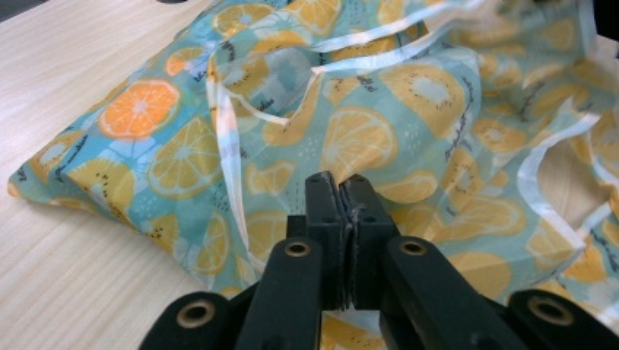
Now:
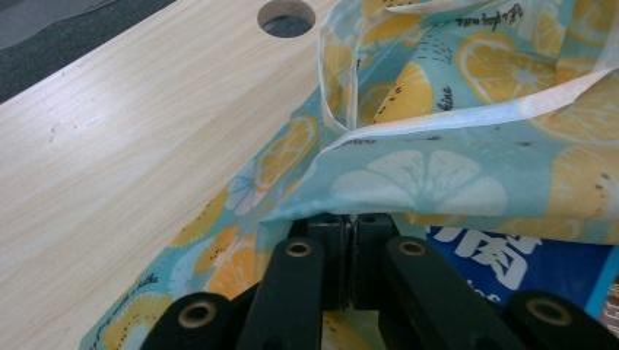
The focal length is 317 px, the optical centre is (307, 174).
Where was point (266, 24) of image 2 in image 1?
out of view
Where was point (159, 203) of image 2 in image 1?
[73, 100]
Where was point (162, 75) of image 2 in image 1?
[78, 26]
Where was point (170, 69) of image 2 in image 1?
[84, 22]
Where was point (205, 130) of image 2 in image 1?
[111, 58]
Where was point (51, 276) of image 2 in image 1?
out of view
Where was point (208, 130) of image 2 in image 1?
[114, 58]
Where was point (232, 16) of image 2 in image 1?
out of view
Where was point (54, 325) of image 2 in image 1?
out of view
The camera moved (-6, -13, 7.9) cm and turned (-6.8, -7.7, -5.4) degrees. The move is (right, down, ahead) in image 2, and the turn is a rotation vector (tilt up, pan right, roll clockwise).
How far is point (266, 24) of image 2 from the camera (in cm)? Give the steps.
In image 1: out of view, so can't triangulate
Depth by eye ≈ 27.9 cm
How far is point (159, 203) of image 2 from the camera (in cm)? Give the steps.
In image 1: (73, 100)
Lens distortion: small
Without the rotation = (73, 100) rotated by (6.8, 7.7, 5.4) degrees = (135, 48)
Shift in y = 48 − 203 = -155 px
Pixels from centre = 48 − 174 = -126 px
Depth = (focal length × move down − pixels from centre × move ahead) / shift = (317 × (-13) − (-126) × 7.9) / (-155) = (-4121 − (-995.4)) / (-155) = -3125.6 / (-155) = 20.2 cm
